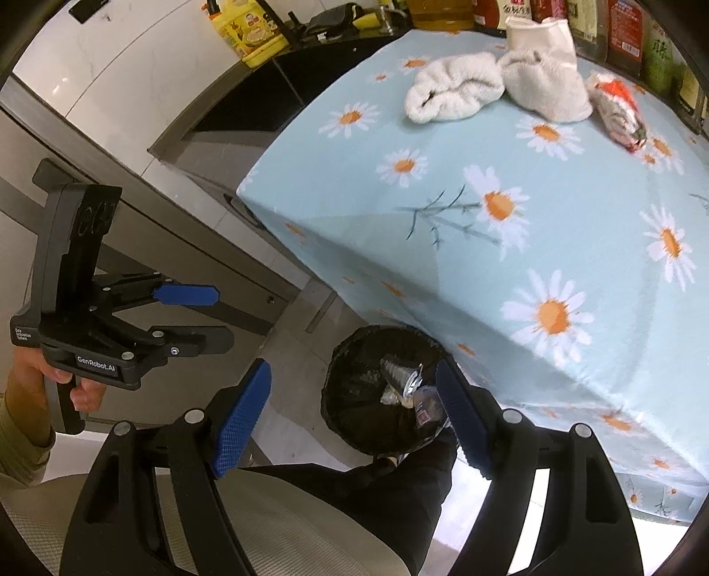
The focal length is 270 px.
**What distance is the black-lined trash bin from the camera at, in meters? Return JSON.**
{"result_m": 0.490}

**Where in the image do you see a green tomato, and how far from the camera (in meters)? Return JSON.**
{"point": null, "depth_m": null}

